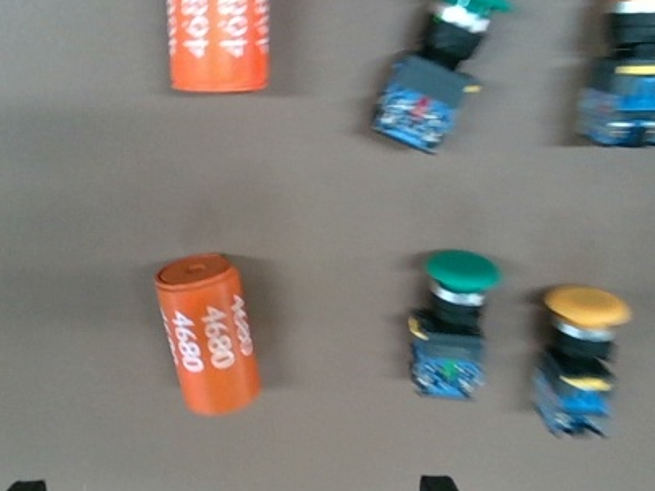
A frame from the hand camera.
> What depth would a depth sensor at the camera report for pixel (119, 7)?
31.1 cm
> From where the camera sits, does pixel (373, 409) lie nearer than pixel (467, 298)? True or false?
false
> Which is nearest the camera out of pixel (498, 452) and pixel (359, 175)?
pixel (359, 175)
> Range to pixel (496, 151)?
34.0 cm
